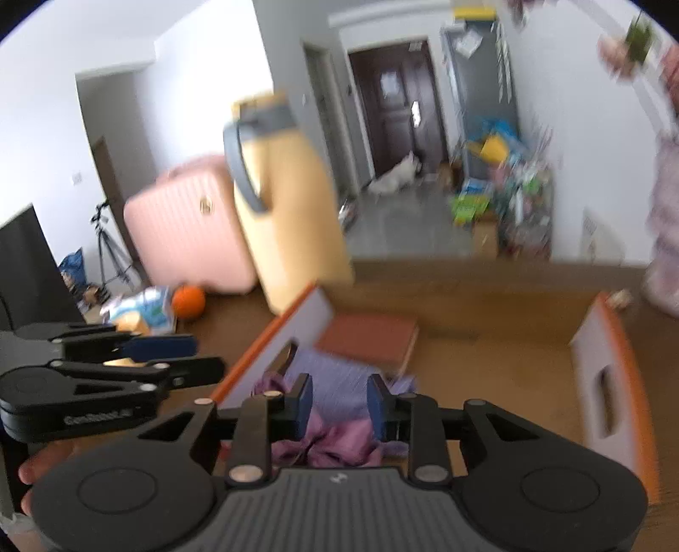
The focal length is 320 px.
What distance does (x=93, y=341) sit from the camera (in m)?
0.160

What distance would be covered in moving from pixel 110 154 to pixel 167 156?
1260 mm

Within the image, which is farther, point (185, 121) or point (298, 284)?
point (185, 121)

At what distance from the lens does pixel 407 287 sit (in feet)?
1.096

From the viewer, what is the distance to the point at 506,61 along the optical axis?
5.725 feet

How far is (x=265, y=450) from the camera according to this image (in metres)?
0.066

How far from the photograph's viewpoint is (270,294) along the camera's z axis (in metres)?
0.462

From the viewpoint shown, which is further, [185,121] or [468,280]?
[185,121]

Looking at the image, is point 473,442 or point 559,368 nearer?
point 473,442

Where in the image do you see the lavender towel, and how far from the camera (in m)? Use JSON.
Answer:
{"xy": [335, 380], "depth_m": 0.270}

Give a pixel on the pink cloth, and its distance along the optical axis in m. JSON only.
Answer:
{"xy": [335, 441], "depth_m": 0.211}

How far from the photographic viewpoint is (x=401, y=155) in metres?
4.103

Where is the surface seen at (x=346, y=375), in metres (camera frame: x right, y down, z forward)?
(0.005, 0.060, 0.272)

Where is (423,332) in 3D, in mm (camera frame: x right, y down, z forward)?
(94, 29, 349)

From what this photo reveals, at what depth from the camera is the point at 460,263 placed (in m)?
0.477

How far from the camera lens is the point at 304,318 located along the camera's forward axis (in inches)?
13.68

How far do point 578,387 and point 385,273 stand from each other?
338 mm

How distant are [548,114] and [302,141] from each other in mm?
1786

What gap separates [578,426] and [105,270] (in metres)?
2.974
